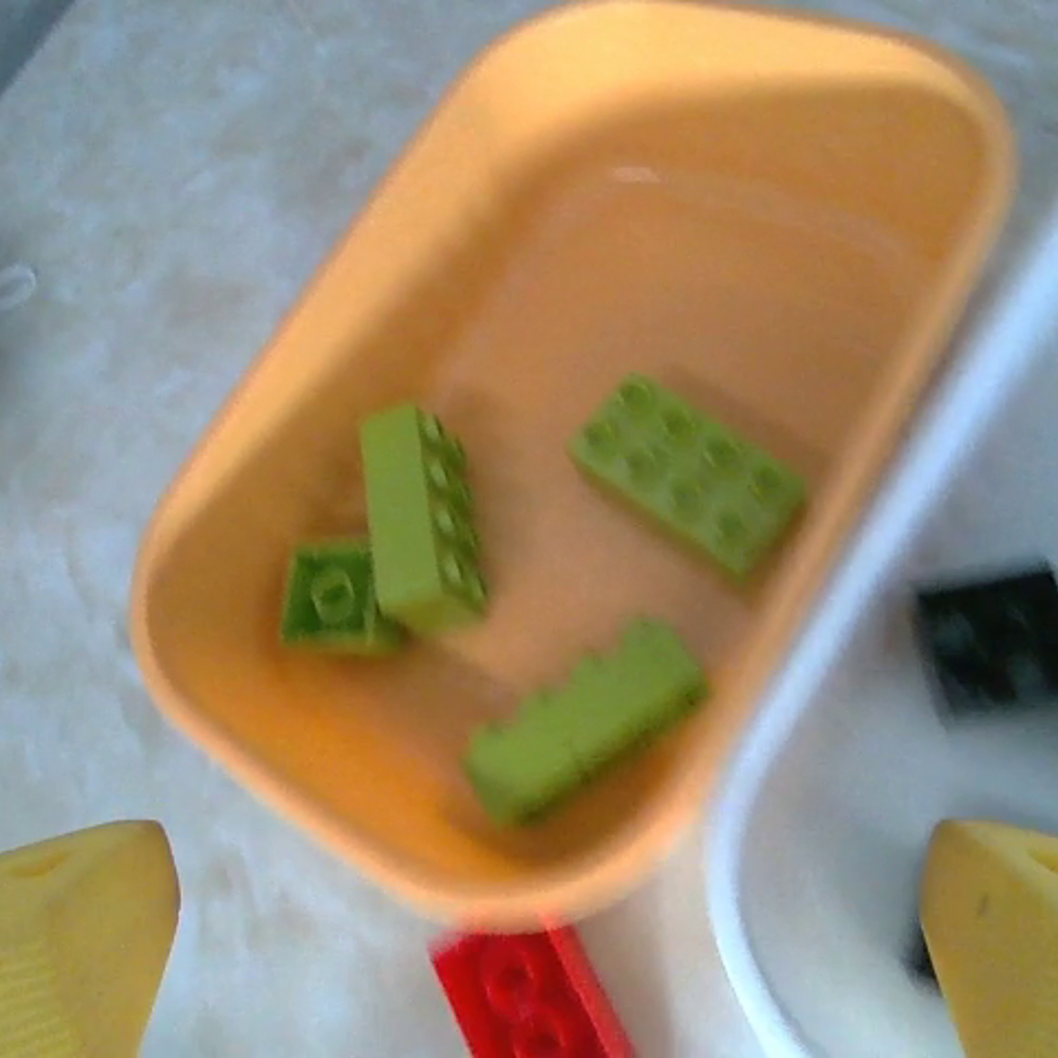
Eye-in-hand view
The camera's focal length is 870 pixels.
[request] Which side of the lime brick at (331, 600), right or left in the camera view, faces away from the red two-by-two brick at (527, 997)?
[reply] Left.
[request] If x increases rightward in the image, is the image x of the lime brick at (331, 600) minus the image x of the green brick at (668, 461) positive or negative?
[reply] Negative.
